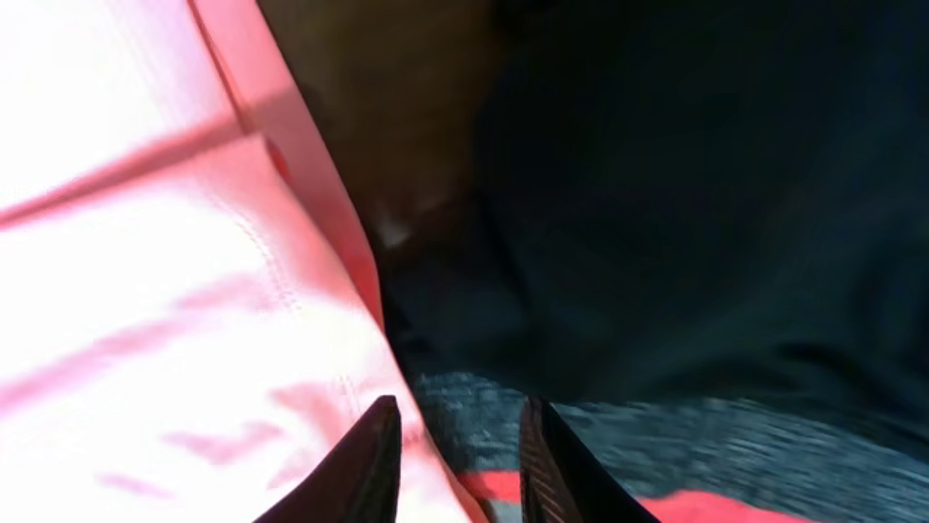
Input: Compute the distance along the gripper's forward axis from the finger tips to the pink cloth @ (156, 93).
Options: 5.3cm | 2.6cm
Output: 5.3cm
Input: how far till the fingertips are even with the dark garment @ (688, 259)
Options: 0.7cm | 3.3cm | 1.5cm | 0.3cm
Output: 3.3cm
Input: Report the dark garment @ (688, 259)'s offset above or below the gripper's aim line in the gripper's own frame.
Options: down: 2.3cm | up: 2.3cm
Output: up: 2.3cm
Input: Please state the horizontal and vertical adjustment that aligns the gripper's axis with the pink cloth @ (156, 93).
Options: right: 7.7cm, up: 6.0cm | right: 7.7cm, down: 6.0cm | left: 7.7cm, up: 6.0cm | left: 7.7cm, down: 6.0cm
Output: left: 7.7cm, up: 6.0cm
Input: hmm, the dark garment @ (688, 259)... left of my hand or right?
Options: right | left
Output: right
